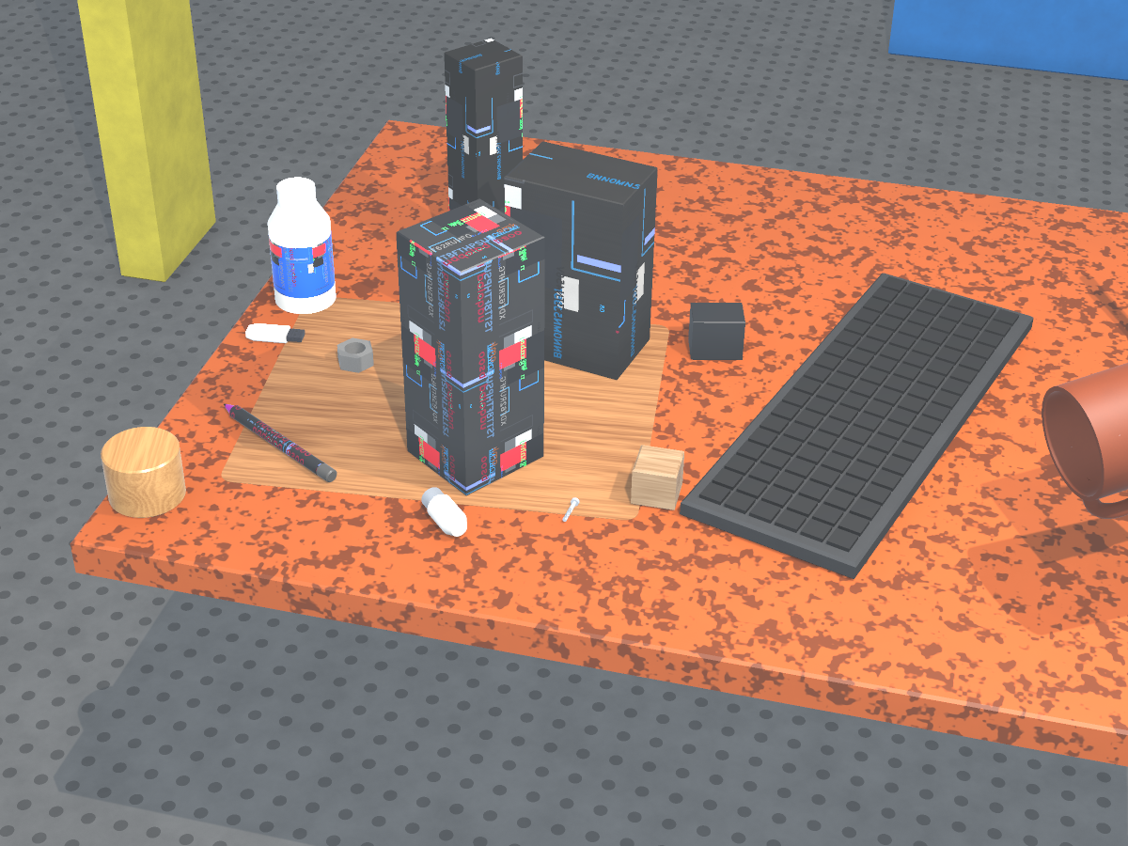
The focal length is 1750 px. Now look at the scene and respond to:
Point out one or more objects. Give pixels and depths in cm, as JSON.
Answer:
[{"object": "cylinder", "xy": [143, 472], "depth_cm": 118.0}, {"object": "box", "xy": [589, 252], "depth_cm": 128.9}]

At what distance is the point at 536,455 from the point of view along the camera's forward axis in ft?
4.12

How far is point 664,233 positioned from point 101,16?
4.338 feet

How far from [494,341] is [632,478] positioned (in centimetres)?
13.6

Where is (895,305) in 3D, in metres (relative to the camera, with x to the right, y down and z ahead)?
(0.265, -0.094, 1.404)

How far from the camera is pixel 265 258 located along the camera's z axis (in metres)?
2.85

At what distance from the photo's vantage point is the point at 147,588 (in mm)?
2194

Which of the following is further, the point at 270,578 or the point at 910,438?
the point at 910,438

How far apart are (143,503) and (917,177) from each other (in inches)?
85.34

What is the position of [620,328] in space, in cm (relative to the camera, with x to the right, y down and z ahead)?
(4.3, -7.1, 131.9)

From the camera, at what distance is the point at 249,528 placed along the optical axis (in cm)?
119.6

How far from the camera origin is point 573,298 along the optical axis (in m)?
1.32

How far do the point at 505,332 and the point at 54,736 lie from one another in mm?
1062

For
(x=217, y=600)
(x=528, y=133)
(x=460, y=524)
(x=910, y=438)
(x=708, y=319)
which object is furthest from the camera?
(x=528, y=133)

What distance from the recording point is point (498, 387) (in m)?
1.20

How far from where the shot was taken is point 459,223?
3.838ft

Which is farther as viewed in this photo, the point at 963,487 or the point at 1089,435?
the point at 963,487

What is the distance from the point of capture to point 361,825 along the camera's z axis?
1888 millimetres
